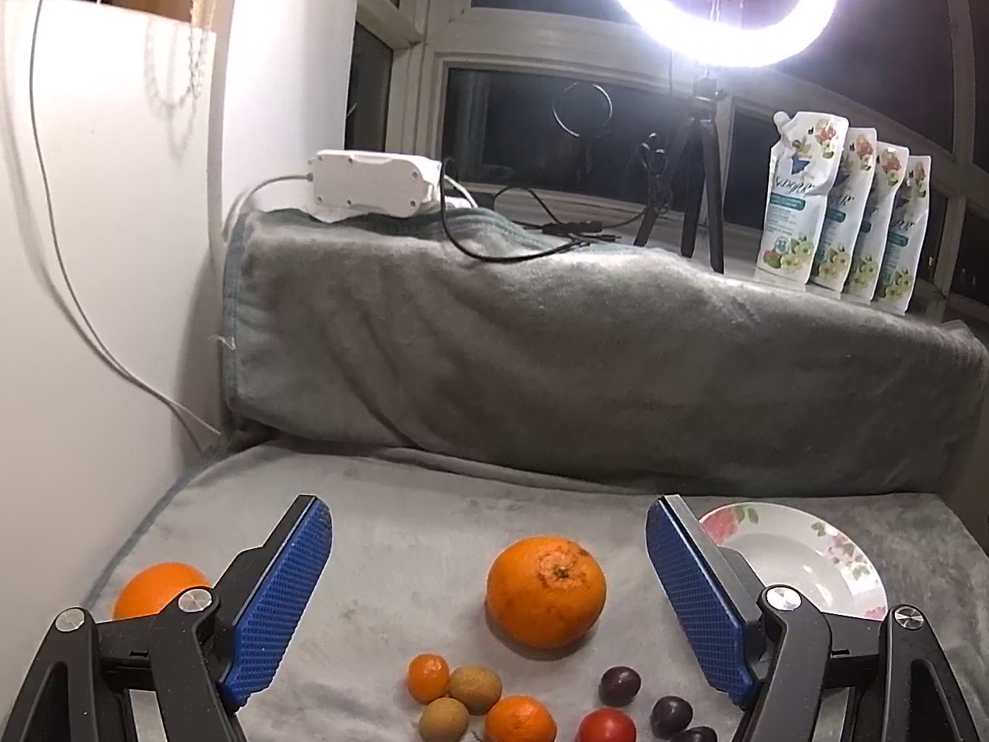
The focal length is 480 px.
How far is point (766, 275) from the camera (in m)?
0.53
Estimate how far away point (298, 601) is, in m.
0.09
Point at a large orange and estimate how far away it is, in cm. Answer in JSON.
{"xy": [544, 588], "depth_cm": 25.0}
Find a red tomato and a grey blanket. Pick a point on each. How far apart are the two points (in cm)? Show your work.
Red tomato: at (605, 736), depth ≈ 18.4 cm
Grey blanket: at (614, 365), depth ≈ 36.9 cm
Difference in the image plane ≈ 19.1 cm
Depth difference = 36.9 - 18.4 = 18.5 cm
Distance = √(difference in the image plane² + depth difference²) = √(19.1² + 18.5²) = 26.6 cm
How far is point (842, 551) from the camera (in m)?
0.30
